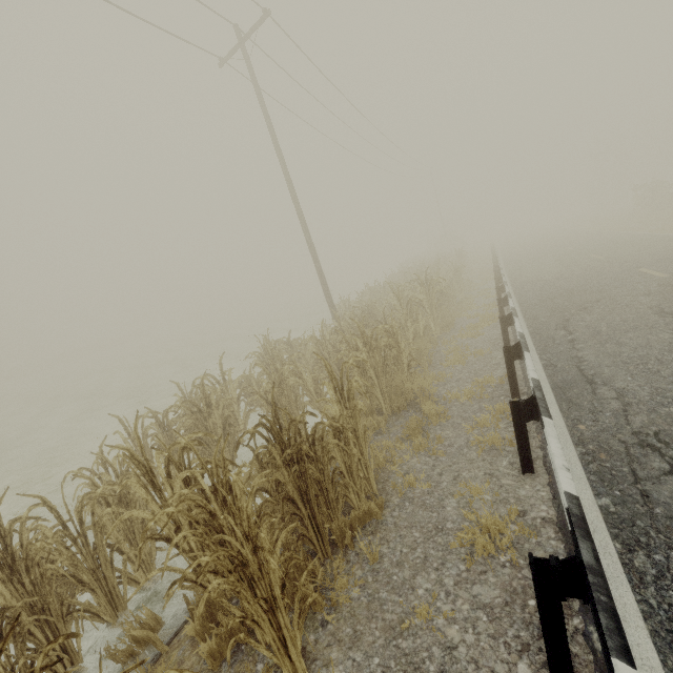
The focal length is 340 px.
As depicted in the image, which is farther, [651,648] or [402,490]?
[402,490]

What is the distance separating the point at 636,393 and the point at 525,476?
2.10 meters

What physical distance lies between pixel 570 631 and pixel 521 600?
344 mm

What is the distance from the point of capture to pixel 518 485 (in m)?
3.72

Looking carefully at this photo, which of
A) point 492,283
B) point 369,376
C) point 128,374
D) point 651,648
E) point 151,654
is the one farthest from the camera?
point 128,374

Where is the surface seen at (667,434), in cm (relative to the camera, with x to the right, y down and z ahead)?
(353, 105, 359)

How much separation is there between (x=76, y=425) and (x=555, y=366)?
57.5 feet

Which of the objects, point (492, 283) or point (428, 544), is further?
point (492, 283)

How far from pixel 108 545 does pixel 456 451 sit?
14.6 feet

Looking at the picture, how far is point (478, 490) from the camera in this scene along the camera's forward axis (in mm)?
3756

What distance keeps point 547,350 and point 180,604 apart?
7.21 meters

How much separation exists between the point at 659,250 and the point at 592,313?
814 centimetres

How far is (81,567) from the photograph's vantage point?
3.46 m

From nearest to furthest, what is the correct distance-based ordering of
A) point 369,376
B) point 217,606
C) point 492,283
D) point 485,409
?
1. point 217,606
2. point 485,409
3. point 369,376
4. point 492,283

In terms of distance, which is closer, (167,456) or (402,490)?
(167,456)

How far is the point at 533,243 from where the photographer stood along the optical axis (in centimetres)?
3017

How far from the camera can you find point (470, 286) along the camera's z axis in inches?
646

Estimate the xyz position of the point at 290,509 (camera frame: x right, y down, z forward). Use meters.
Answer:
(-0.53, 2.00, 3.90)

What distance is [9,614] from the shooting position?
3340mm

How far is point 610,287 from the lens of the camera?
9508 millimetres

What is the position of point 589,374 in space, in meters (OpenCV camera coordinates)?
(3.97, 0.60, 5.28)
